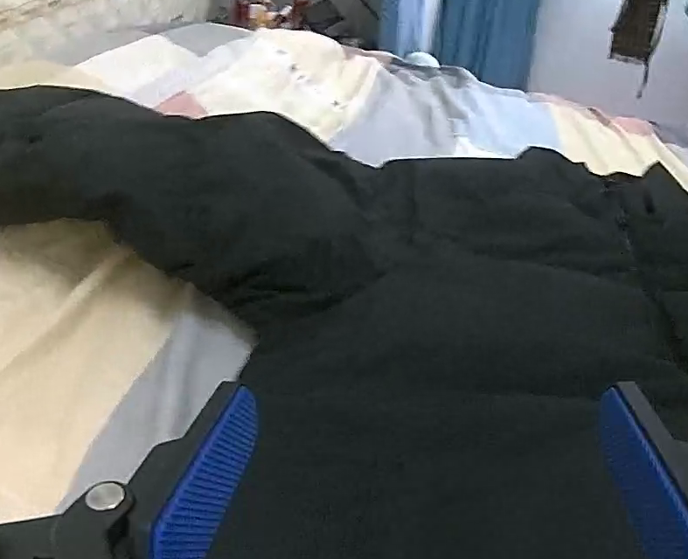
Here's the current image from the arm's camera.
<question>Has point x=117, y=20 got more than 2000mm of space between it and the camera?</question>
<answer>no</answer>
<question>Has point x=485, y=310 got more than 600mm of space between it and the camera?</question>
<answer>no</answer>
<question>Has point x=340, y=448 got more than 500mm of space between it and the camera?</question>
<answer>no</answer>
